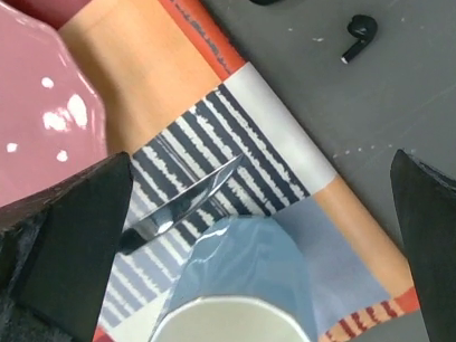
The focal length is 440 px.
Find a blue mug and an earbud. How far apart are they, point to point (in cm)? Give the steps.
Blue mug: pixel (236, 314), depth ~ 19.4 cm
Earbud: pixel (363, 27), depth ~ 27.0 cm
Offset in the image plane ~ 15.9 cm
Depth offset = 27.0 - 19.4 = 7.6 cm
Straight-line distance = sqrt(offset in the image plane**2 + depth offset**2) = sqrt(15.9**2 + 7.6**2) = 17.6 cm
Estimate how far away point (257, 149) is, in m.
0.29
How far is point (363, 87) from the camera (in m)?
0.29
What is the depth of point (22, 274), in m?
0.08
